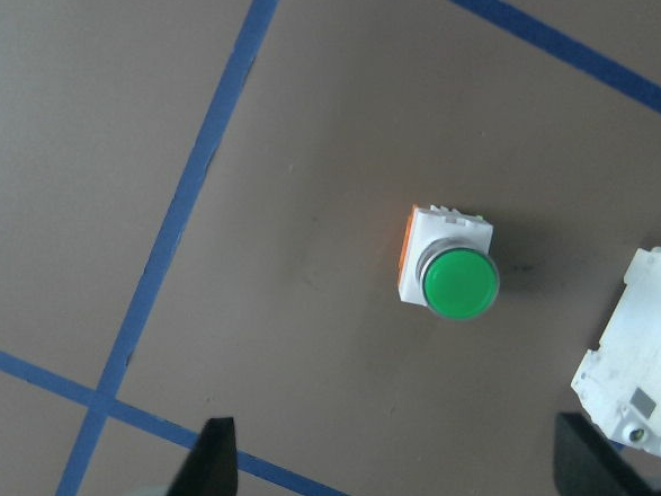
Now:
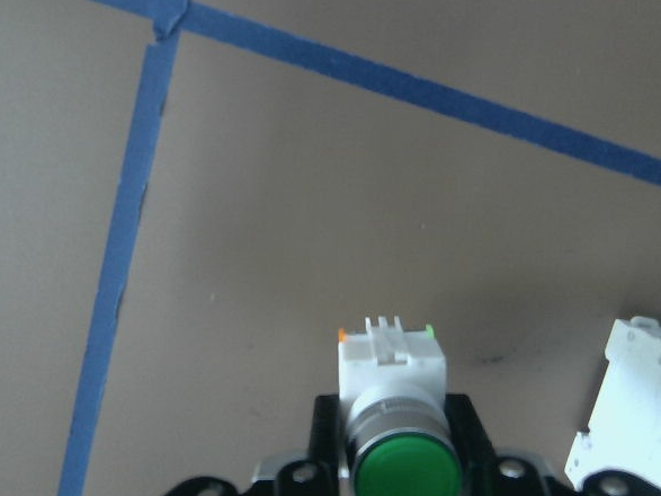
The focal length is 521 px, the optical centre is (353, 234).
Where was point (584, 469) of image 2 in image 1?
[591, 379]
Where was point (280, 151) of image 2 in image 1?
[373, 47]
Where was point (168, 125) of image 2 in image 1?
[282, 8]
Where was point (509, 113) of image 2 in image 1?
[574, 45]
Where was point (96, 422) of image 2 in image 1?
[168, 265]
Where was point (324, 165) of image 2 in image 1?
[408, 65]
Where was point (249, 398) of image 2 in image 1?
[305, 266]
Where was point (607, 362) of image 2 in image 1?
[624, 286]
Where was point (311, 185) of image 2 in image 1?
[393, 81]
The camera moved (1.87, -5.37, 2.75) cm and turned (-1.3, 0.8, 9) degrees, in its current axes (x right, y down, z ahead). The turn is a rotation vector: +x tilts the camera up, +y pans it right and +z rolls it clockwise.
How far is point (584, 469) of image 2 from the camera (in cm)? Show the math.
Match in image 1: (591, 379)
Lens distortion: small
Corrected for the turn = (591, 379) rotated by (1.3, -0.8, -9) degrees = (600, 328)
Shift in y = 328 − 469 = -141 px
Pixels from centre = 328 − 234 = 94 px
Depth = (focal length × move down − pixels from centre × move ahead) ÷ shift = (521 × (-5.37) − 94 × 2.75) ÷ (-141) = (-2797.77 − 258.5) ÷ (-141) = -3056.27 ÷ (-141) = 21.7 cm
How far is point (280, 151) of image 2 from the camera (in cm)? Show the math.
Match in image 1: (373, 47)
Lens distortion: small
Corrected for the turn = (373, 47) rotated by (1.3, -0.8, -9) degrees = (335, 33)
Shift in y = 33 − 151 = -118 px
Pixels from centre = 33 − 234 = -201 px
Depth = (focal length × move down − pixels from centre × move ahead) ÷ shift = (521 × (-5.37) − (-201) × 2.75) ÷ (-118) = (-2797.77 − (-552.75)) ÷ (-118) = -2245.02 ÷ (-118) = 19.0 cm
